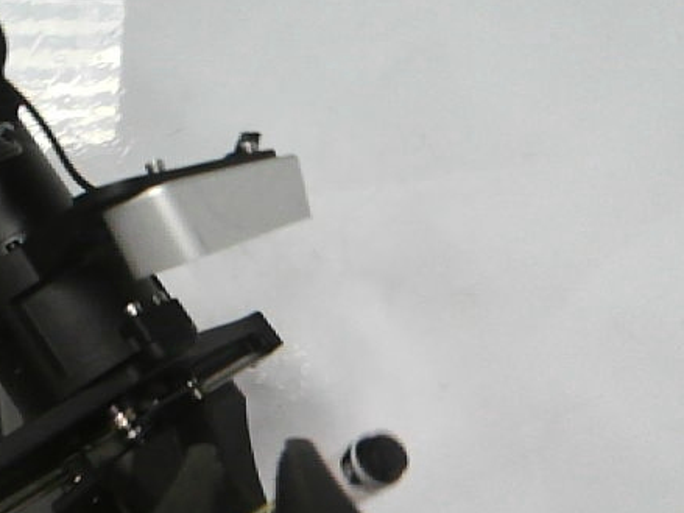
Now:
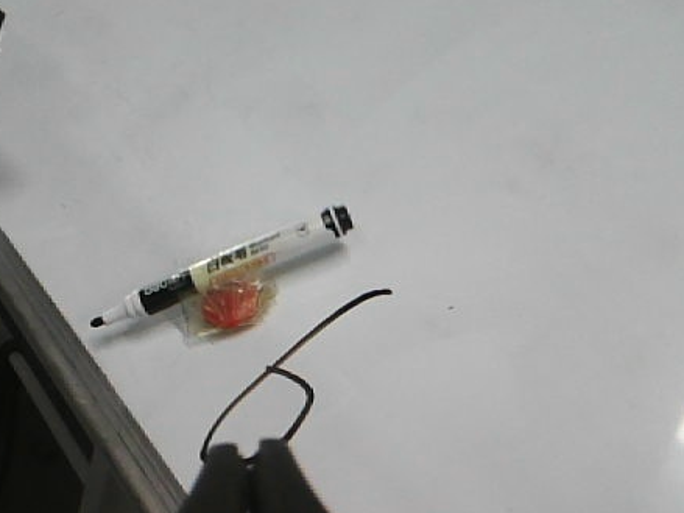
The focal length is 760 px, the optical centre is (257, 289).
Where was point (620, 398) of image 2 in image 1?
out of view
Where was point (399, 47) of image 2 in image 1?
[594, 202]
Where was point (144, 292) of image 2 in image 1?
out of view
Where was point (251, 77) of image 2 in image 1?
[399, 234]
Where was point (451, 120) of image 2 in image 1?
[676, 329]
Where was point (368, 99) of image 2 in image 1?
[554, 281]
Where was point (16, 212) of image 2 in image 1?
hidden
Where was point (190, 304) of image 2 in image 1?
out of view
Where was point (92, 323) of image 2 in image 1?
out of view
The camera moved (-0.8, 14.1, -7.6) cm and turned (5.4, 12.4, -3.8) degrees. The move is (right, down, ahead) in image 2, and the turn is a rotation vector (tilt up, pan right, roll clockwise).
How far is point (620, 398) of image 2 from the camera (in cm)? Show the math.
Same point in image 1: out of view, so can't triangulate
Estimated depth: about 29.6 cm
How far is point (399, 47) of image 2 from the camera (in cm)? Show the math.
Same point in image 1: (594, 202)
Lens distortion: small
Corrected for the turn = (594, 202) rotated by (-5.4, -12.4, 3.8) degrees = (413, 293)
Parallax in y = 293 - 47 = 246 px
Pixels from centre = 293 - 289 = 4 px
Depth = (focal length * move down - pixels from centre * move ahead) / parallax = (760 * 14.1 - 4 * (-7.6)) / 246 = (10716 - (-30.4)) / 246 = 10746.4 / 246 = 43.7 cm
